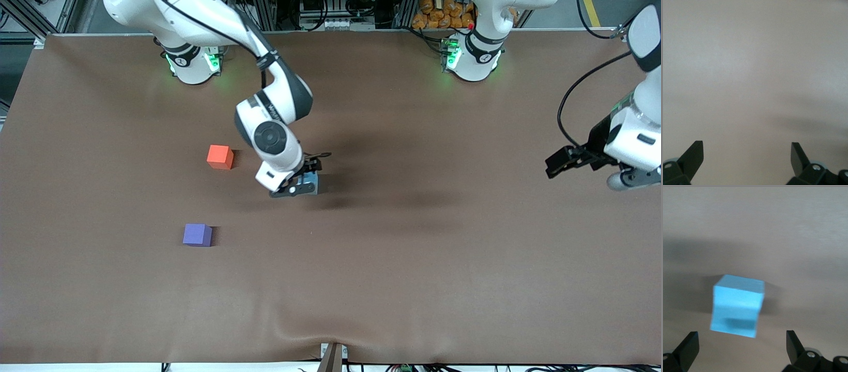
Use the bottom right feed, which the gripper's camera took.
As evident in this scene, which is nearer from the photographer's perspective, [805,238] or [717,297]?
[717,297]

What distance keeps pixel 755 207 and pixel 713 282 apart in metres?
0.12

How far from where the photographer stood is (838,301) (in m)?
0.23

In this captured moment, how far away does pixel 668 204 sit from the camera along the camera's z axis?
0.20 m

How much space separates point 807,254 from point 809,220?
0.04 meters

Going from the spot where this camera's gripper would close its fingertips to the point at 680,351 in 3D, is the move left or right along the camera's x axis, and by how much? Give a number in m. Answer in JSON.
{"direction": "left", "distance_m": 0.043}

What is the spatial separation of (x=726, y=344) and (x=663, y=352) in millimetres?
121

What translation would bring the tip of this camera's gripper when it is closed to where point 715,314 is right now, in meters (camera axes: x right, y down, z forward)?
(-0.034, -0.019, 0.015)

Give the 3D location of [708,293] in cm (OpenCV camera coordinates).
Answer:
(-7.5, 2.3, 23.5)

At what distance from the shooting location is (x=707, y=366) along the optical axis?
0.28 metres

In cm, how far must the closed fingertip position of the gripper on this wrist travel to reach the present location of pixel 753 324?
2.1

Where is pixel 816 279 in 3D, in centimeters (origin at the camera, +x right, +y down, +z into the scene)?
(9.0, 0.0, 22.2)

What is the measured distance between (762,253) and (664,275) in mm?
155

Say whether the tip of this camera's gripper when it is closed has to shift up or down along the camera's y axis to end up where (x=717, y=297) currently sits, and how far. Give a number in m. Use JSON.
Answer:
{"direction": "up", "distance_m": 0.039}

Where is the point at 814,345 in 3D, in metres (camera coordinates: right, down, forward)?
(0.100, 0.112, 0.253)

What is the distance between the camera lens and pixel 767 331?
0.25m

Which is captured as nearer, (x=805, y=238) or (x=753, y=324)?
(x=753, y=324)

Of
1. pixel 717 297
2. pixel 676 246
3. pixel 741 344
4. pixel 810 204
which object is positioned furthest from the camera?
pixel 741 344

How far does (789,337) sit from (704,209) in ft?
0.63

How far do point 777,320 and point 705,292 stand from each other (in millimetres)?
124

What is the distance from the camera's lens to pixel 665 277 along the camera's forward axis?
230 millimetres

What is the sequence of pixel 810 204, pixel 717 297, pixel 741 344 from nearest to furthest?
pixel 717 297
pixel 810 204
pixel 741 344

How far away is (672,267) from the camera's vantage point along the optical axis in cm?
22.5

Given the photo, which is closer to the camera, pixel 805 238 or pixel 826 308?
pixel 805 238

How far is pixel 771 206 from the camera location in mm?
198

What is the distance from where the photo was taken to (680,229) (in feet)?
0.69

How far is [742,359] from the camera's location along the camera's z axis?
0.27m
